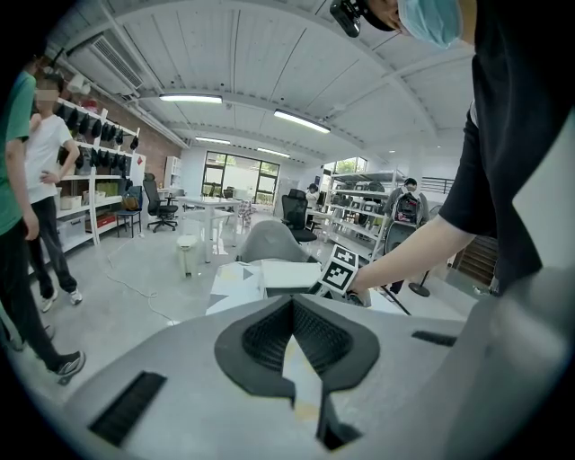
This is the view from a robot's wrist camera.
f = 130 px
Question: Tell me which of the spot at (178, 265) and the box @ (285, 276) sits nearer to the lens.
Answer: box @ (285, 276)

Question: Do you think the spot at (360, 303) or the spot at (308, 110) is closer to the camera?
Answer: spot at (360, 303)

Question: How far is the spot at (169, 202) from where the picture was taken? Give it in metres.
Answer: 2.48

